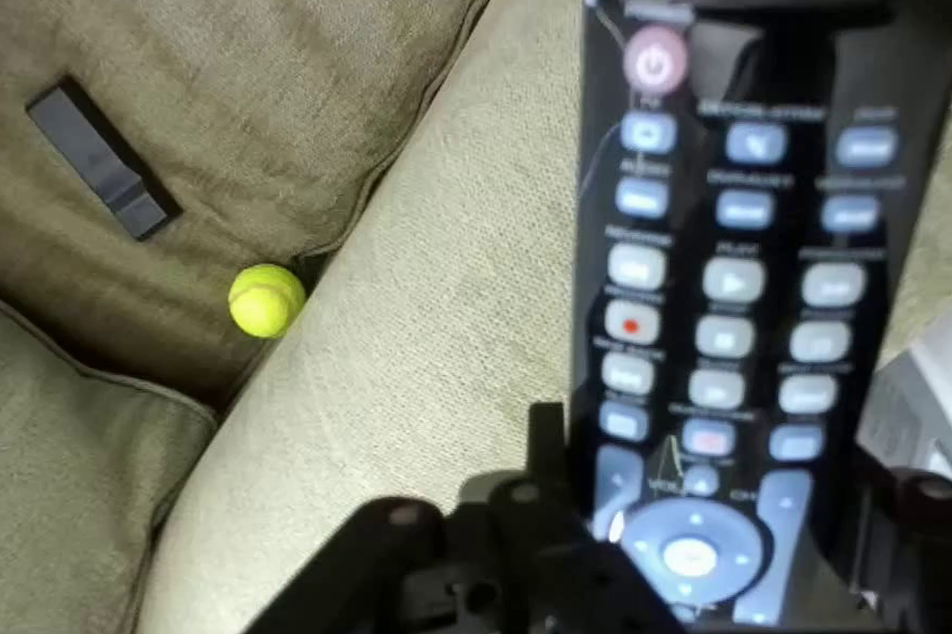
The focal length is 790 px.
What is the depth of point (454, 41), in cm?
61.9
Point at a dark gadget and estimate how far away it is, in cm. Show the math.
Location: (81, 141)
Edge pixels: (81, 177), (125, 140)
Apparent size = √((125 - 81)² + (177 - 140)²) = 57 px
Actual size ≈ 4.8 cm
Distance from the camera = focal length · actual size / apparent size = 790 · 4.8 / 57 = 66.5 cm
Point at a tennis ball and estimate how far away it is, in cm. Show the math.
Location: (265, 301)
Edge pixels: (242, 330), (286, 268)
Apparent size = √((286 - 242)² + (330 - 268)²) = 76 px
Actual size ≈ 6.6 cm
Distance from the camera = focal length · actual size / apparent size = 790 · 6.6 / 76 = 68.6 cm
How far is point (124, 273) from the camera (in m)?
0.70
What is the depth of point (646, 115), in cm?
11.0
